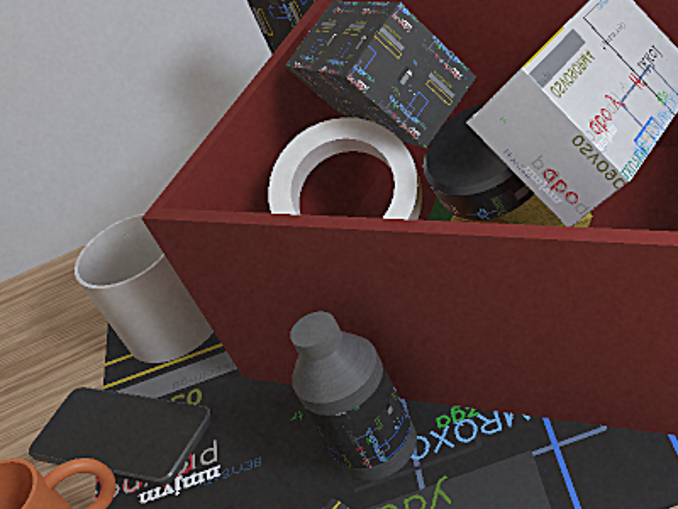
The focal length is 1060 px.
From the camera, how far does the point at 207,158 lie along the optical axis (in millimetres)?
781

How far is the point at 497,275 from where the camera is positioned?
2.038 ft

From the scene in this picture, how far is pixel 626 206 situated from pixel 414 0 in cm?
24.3

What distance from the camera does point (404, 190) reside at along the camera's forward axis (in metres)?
0.75

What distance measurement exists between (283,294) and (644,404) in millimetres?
255

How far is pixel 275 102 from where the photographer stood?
2.771 feet

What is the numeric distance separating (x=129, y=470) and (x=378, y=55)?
0.36 m

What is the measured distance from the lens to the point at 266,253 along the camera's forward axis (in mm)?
709

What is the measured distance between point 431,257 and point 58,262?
21.36 inches

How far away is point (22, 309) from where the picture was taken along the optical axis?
1.03 m

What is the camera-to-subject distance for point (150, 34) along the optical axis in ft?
3.86

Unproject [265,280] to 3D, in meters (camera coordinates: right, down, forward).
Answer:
(-0.050, 0.018, 0.733)

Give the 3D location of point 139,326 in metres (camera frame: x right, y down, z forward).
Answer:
(-0.158, 0.058, 0.870)

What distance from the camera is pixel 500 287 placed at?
2.059 ft

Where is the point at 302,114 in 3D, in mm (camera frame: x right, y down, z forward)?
(-29, -114, 876)

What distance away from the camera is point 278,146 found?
2.792ft
